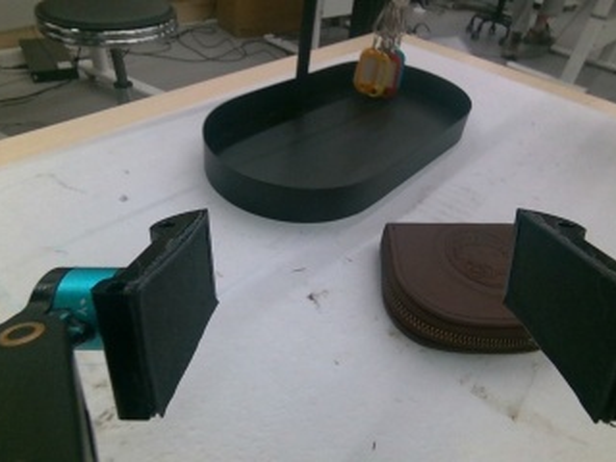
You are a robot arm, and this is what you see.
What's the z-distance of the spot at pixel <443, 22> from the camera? 121.8 inches
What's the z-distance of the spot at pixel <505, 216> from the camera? 12.7 inches
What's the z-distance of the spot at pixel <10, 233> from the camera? 10.4 inches
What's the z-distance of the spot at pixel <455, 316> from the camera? 8.2 inches
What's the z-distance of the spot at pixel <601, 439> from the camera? 7.6 inches
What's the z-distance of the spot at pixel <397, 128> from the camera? 16.4 inches
